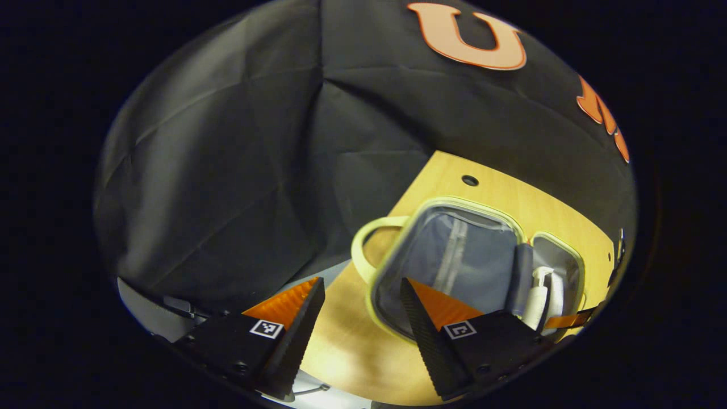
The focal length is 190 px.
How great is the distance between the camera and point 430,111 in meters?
0.465

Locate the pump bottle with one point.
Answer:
[539,295]

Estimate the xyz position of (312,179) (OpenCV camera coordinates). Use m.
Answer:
(-0.183, -0.123, 0.640)

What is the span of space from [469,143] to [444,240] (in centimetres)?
39.8

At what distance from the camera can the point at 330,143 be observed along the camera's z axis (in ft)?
2.016

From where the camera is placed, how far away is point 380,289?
24.2cm

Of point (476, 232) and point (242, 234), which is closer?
point (476, 232)

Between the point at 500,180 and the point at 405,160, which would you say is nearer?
the point at 500,180

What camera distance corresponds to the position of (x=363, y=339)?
20.3 cm

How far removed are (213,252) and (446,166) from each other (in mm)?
839

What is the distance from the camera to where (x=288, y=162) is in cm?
53.7

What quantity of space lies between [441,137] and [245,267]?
0.889 m

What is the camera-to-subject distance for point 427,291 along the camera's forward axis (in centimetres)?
11.6

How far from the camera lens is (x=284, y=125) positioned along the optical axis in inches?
18.12

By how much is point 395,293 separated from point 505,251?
0.781 feet

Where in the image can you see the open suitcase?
(454, 202)

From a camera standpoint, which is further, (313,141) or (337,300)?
(313,141)

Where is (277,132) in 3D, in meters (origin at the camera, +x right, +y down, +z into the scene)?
(-0.252, -0.257, 0.455)

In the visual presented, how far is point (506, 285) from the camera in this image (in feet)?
0.731
